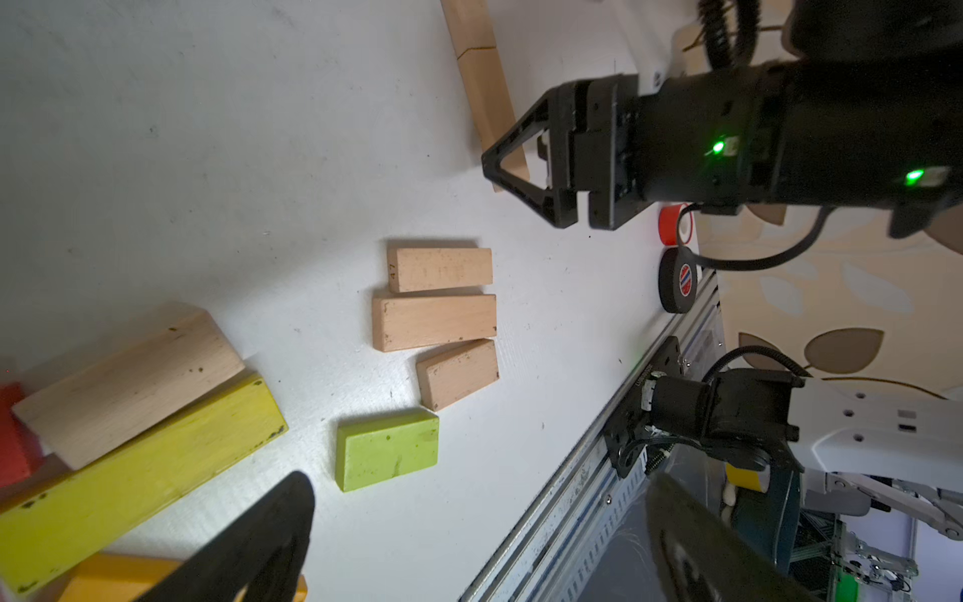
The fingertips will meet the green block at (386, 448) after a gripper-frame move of 5.4 centimeters to the left, 7.1 centimeters down and 7.4 centimeters forward.
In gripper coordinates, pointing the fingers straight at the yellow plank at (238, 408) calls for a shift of 10.8 centimeters to the left and 2.1 centimeters down.
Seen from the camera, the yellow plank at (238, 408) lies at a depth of 15.0 centimeters.
